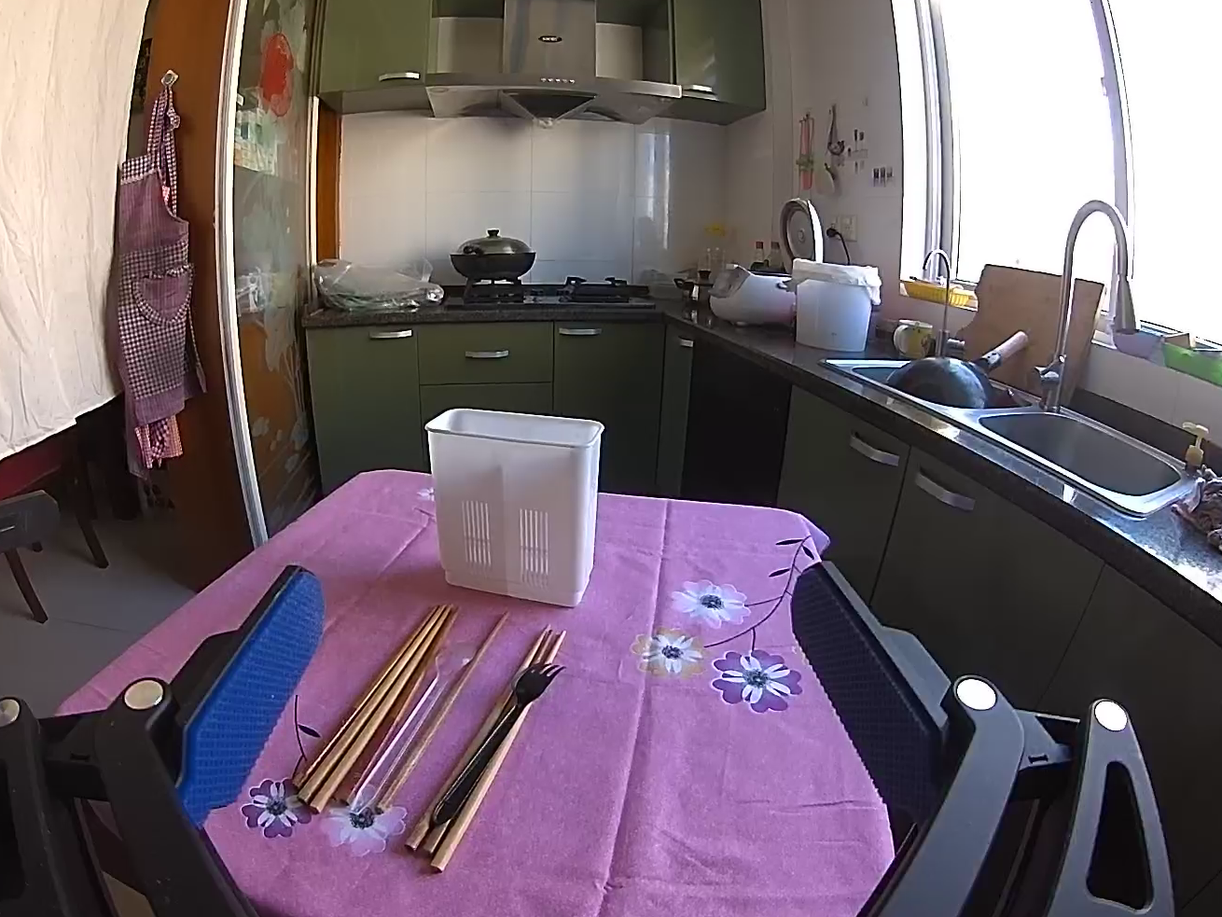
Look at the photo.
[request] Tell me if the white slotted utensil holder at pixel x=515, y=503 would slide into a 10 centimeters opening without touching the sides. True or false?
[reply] False
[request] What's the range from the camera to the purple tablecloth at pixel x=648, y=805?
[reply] Approximately 28.4 centimeters
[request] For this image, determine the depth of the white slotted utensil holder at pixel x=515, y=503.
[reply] Approximately 47.0 centimeters
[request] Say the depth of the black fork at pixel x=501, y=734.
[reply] Approximately 34.3 centimeters
